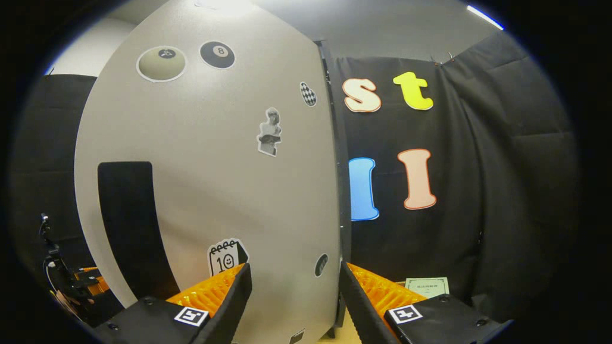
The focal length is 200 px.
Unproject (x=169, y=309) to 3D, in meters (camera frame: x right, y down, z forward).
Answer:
(-0.069, 0.078, 0.053)

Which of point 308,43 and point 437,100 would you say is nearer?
point 308,43

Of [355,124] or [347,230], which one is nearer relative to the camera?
[347,230]

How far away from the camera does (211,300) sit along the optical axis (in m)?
0.077

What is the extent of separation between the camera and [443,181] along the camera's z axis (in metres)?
0.737

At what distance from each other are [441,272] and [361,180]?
705mm

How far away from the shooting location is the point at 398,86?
0.862 metres

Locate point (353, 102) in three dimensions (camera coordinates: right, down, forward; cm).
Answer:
(23.9, -39.5, 88.3)

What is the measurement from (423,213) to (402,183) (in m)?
0.194

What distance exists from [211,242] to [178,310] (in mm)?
107

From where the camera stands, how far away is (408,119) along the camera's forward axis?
828mm

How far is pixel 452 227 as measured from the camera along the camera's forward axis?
681 millimetres

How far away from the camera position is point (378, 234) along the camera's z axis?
788 mm

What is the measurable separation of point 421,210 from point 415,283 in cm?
38.4

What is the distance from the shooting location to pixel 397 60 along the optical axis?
0.884 m

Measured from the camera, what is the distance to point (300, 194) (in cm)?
27.2
